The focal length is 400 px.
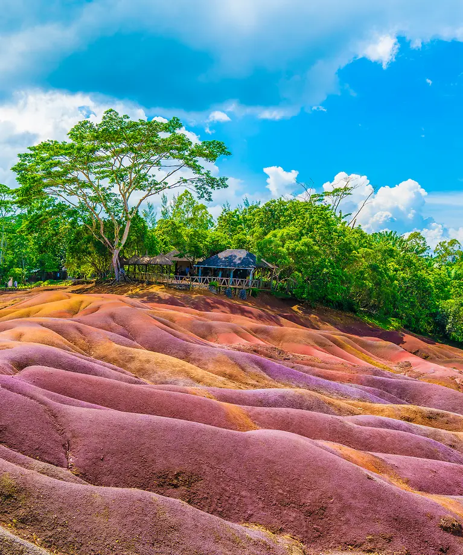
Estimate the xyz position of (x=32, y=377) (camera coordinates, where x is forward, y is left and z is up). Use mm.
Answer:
(13891, 6980, -3501)

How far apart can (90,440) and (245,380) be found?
40.7 ft

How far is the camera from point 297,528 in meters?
10.1

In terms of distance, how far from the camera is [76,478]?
384 inches

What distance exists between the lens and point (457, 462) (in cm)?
1680

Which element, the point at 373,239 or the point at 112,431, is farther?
the point at 373,239

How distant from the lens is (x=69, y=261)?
58.2 meters

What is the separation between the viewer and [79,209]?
5241 centimetres

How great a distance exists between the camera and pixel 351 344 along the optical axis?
128ft

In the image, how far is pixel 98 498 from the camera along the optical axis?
843 cm

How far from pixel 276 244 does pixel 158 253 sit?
2251 cm

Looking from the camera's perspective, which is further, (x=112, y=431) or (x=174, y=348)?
(x=174, y=348)

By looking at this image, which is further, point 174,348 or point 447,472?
point 174,348

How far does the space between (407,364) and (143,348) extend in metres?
26.0

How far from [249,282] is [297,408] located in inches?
1329

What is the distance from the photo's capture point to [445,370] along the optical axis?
3475cm

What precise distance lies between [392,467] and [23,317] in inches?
1014

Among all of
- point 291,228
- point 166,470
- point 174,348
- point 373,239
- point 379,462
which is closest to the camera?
point 166,470

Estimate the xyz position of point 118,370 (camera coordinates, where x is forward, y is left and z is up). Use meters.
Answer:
(18.81, 5.36, -4.43)

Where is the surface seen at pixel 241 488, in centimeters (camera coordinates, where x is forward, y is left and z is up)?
(1065, -26, -567)

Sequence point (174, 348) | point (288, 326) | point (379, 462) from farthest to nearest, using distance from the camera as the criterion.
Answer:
point (288, 326) → point (174, 348) → point (379, 462)

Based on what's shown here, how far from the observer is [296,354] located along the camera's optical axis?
31859 millimetres

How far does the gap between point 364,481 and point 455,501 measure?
360cm
